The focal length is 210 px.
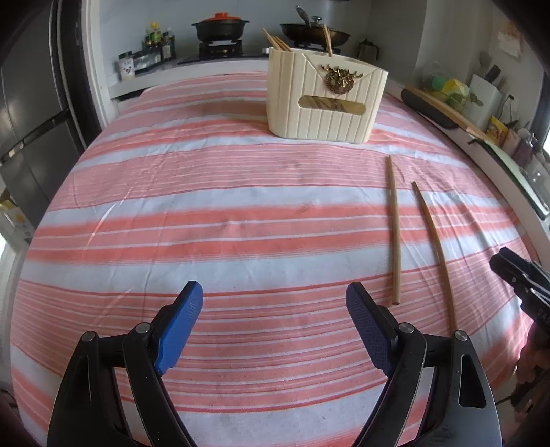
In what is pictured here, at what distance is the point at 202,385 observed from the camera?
98 mm

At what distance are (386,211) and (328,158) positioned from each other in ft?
0.325

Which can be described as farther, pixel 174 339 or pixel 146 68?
pixel 146 68

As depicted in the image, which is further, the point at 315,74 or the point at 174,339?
the point at 315,74

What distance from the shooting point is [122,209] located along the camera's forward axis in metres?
0.181

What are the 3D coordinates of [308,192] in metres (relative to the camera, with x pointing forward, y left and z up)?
(0.211, -0.035, 0.035)

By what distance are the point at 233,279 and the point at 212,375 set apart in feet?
0.229

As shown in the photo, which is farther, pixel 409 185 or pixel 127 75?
pixel 127 75

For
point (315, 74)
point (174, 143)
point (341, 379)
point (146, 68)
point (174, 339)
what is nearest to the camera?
point (174, 339)

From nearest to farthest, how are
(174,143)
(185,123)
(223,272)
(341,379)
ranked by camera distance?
(341,379) → (223,272) → (174,143) → (185,123)

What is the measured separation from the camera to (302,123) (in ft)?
0.859

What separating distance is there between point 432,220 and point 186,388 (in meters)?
0.280

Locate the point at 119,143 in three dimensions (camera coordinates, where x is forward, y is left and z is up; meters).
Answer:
(0.263, 0.255, 0.138)

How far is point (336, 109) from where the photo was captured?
0.246 metres

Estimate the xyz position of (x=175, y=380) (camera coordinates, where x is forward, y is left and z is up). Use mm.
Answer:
(96, 61, -96)

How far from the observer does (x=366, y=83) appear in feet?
0.694

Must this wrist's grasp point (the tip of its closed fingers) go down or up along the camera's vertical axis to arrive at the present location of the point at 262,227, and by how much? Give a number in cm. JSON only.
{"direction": "up", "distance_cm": 3.5}

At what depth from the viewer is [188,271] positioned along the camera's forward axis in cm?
14.8

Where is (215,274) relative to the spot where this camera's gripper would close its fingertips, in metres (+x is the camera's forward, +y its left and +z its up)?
(0.018, 0.042, 0.000)

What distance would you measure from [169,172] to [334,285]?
209 millimetres

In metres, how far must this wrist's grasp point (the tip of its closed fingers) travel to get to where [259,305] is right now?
0.021

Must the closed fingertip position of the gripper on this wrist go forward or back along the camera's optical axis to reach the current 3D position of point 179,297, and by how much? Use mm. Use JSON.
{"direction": "back", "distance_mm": 39}

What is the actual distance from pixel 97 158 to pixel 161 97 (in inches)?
11.07

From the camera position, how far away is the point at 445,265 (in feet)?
0.516

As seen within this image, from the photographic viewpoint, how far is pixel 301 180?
0.222 metres

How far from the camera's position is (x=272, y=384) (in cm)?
10.2

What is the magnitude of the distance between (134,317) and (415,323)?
0.697 feet
